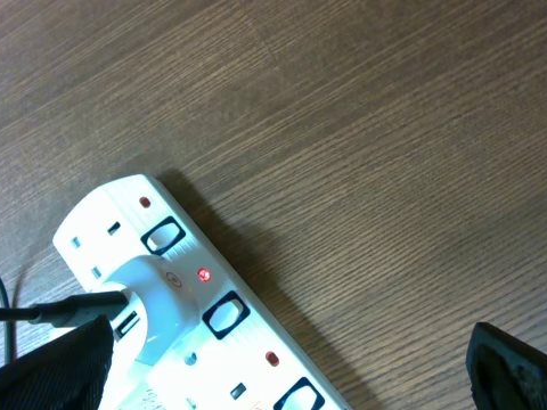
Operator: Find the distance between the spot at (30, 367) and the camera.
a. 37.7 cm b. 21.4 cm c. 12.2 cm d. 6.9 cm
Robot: d. 6.9 cm
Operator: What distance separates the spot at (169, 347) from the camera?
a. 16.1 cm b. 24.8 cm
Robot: a. 16.1 cm
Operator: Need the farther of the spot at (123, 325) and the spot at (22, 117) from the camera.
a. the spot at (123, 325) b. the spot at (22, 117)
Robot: b. the spot at (22, 117)
